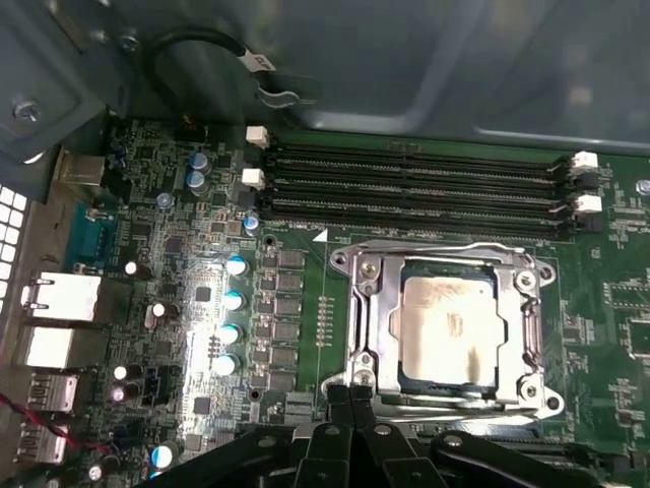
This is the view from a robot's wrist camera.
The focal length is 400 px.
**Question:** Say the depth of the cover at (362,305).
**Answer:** ~17.2 cm

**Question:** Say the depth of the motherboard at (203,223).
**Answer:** ~18.3 cm

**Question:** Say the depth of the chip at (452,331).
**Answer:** ~16.8 cm

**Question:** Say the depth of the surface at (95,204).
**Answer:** ~17.9 cm

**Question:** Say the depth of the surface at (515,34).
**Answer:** ~13.1 cm

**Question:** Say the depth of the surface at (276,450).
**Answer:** ~10.4 cm

